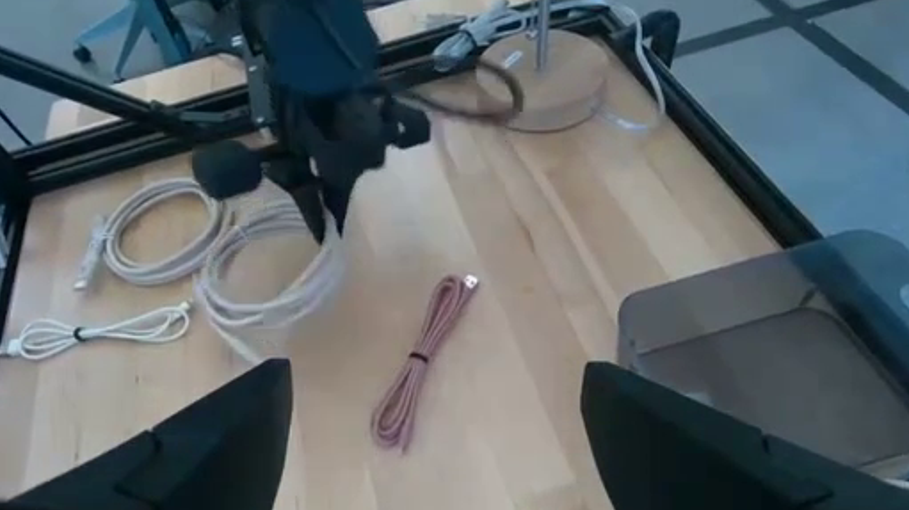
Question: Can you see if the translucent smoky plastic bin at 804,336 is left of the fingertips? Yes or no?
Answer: no

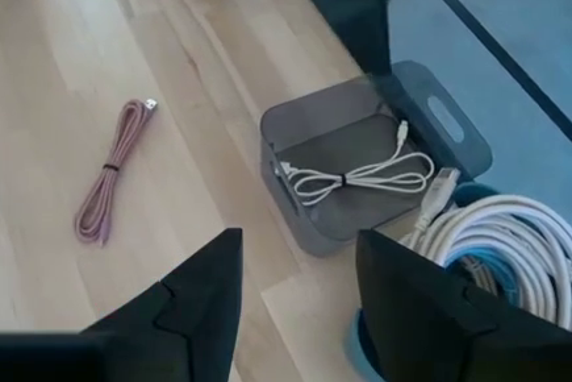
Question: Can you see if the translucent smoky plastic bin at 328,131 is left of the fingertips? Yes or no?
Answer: no

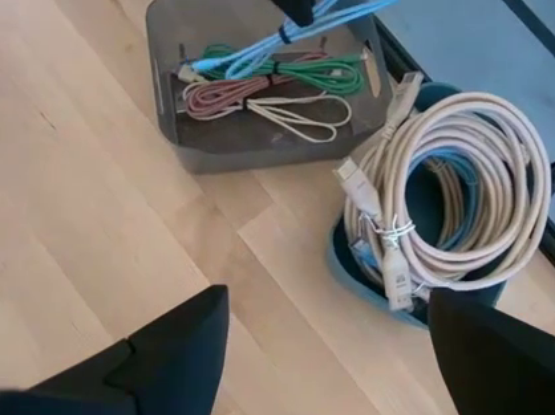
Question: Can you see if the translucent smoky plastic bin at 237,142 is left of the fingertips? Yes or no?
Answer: yes

